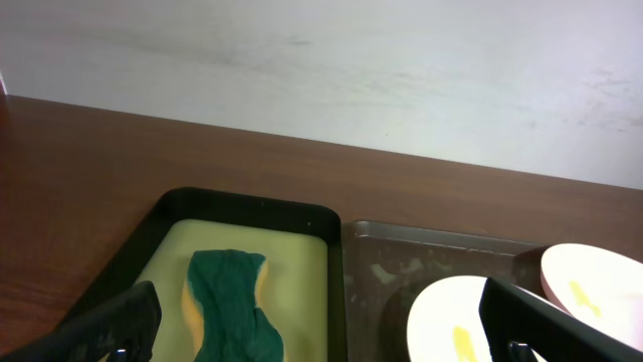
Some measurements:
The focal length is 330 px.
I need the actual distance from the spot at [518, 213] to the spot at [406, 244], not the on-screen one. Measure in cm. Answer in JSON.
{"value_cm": 23.7}
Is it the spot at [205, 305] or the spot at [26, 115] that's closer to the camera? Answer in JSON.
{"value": "spot at [205, 305]"}
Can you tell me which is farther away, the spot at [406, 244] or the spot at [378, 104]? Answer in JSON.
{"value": "spot at [378, 104]"}
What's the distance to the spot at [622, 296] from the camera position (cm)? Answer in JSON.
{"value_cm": 37.4}
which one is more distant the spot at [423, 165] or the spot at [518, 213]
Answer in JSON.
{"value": "spot at [423, 165]"}
